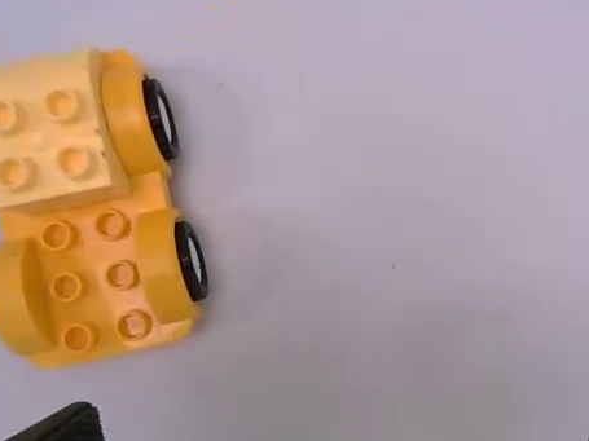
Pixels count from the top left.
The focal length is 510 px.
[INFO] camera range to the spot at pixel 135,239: 15cm
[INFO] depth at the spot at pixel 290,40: 19cm
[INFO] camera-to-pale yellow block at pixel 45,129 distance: 15cm
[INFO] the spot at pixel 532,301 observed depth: 18cm
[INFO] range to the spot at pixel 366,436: 18cm
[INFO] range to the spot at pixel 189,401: 18cm
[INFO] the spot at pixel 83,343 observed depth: 16cm
